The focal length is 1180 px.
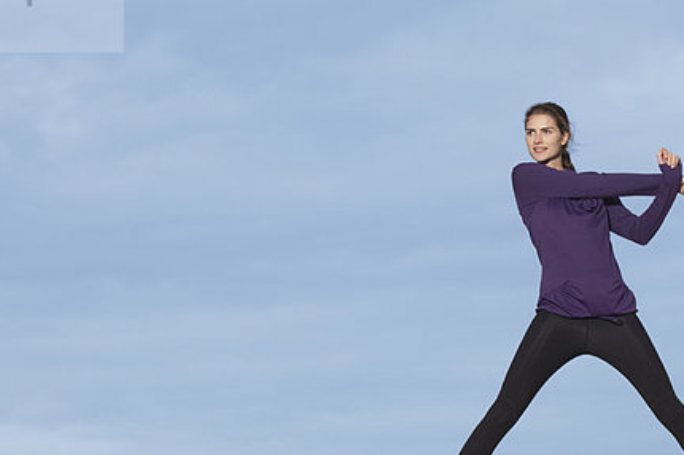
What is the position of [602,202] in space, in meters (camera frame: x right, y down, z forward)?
(1.57, -0.15, 7.14)

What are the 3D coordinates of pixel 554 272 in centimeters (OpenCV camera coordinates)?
(126, 27, 698)

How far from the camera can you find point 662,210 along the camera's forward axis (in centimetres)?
716

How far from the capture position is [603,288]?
692cm

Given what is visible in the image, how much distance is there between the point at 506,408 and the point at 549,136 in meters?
1.68

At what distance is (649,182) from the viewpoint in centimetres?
705

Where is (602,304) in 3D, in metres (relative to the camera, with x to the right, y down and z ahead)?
(1.52, 0.45, 6.90)

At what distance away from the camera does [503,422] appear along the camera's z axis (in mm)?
6939

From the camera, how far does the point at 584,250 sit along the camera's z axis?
6980 mm

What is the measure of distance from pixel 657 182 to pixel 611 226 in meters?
0.40

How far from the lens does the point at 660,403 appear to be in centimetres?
699

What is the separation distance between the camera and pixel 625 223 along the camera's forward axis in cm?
723

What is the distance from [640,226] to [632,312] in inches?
21.3

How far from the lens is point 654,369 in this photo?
697 cm

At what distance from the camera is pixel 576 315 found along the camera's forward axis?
6887 millimetres

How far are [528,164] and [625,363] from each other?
1.32m

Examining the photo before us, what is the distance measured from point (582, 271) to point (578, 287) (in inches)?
4.0

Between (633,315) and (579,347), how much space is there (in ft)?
1.38
